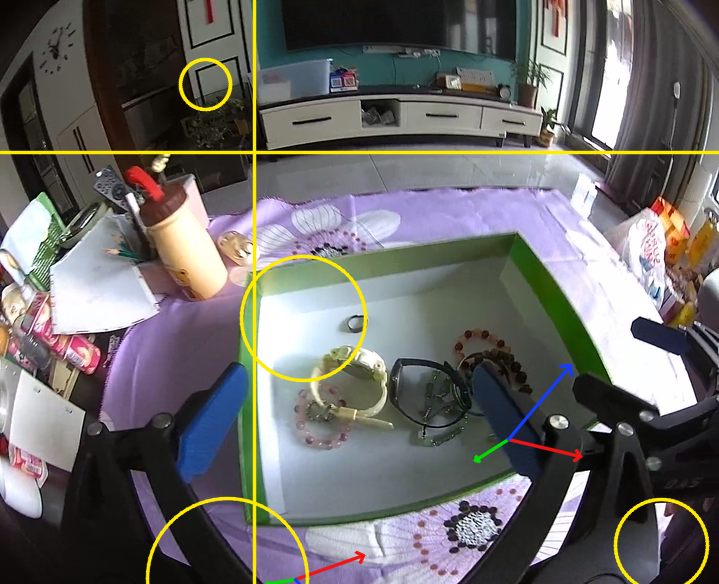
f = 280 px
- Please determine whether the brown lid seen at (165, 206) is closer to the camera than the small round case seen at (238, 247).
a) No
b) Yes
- b)
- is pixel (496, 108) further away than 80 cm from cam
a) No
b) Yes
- b)
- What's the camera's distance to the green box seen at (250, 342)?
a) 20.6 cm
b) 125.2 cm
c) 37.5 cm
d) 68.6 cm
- a)
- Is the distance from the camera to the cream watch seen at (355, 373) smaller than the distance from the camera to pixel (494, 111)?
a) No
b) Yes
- b)
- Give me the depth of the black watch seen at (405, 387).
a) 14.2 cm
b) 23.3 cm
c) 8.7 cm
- b)
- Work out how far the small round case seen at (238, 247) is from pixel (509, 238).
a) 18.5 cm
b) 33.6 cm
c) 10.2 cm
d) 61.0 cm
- b)
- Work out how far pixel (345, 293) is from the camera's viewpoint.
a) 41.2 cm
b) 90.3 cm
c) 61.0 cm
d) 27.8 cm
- d)
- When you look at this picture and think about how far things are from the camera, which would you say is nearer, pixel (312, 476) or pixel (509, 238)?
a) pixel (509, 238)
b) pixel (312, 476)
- b)
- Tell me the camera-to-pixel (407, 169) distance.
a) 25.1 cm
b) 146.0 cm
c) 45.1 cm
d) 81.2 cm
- b)
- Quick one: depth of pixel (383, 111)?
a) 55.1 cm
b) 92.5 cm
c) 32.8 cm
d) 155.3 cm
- d)
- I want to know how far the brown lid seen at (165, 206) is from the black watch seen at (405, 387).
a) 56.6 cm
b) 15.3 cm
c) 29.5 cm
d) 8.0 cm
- c)
